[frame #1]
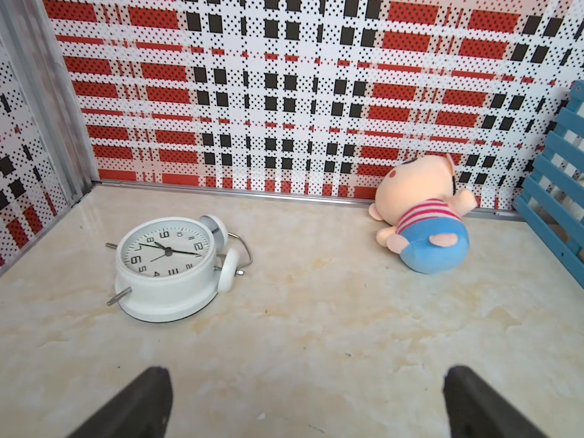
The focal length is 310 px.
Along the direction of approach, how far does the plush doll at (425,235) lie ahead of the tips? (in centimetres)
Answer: I'd say 25.7cm.
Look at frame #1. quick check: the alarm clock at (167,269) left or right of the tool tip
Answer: Pretty sure it's left.
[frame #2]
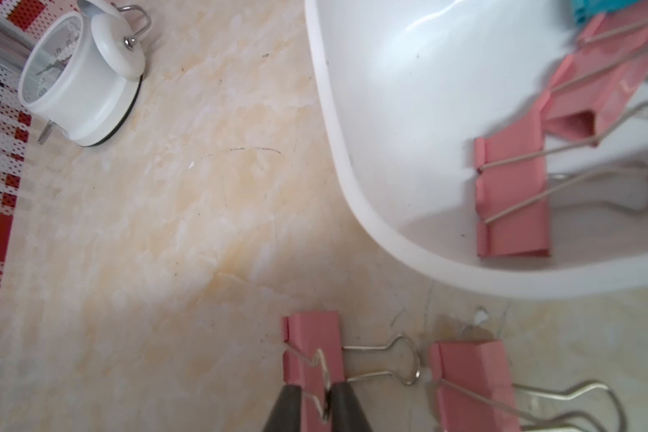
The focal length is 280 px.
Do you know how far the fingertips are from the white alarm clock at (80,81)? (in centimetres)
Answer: About 32.1cm straight-line.
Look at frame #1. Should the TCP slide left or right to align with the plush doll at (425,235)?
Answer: Right, no doubt.
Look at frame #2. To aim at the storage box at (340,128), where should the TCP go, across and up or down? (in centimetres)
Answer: Jog 1.0cm to the right and 7.8cm up.
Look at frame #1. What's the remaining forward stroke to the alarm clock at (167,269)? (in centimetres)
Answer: 20.1cm ahead.
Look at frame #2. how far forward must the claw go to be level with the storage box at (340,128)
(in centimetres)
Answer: 3.8cm.
